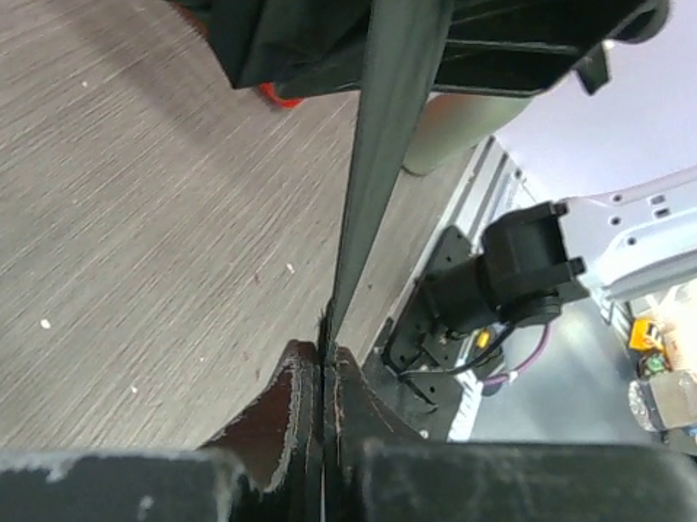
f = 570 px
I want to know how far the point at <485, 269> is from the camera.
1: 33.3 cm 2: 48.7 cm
2
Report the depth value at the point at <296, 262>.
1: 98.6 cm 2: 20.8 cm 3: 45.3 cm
3
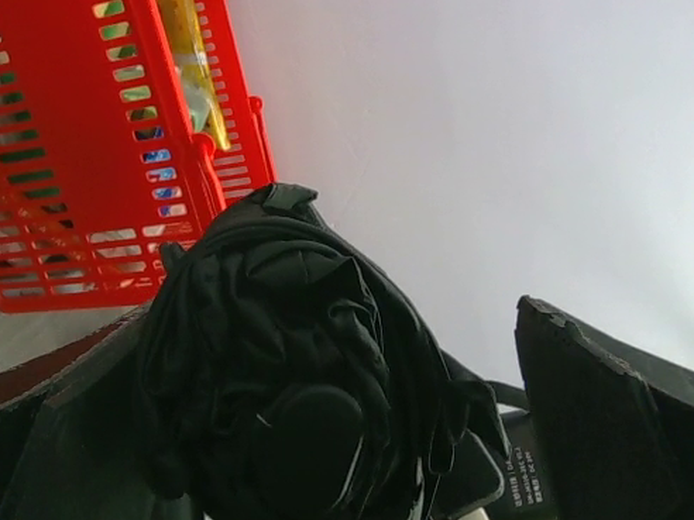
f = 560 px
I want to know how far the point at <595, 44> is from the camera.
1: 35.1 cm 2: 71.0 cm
2
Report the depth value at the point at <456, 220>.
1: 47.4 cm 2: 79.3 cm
2
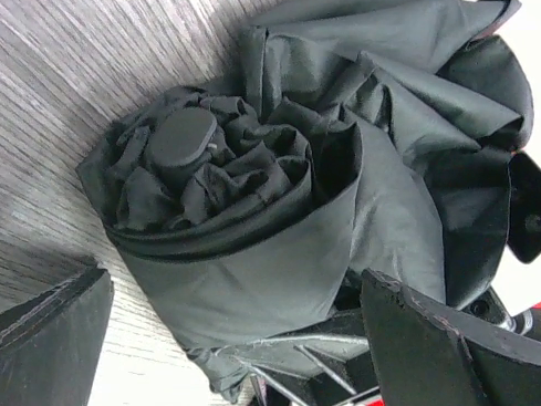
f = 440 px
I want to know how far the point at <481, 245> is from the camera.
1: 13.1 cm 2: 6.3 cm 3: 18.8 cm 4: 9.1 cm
3
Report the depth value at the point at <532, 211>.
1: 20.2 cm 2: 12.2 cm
1
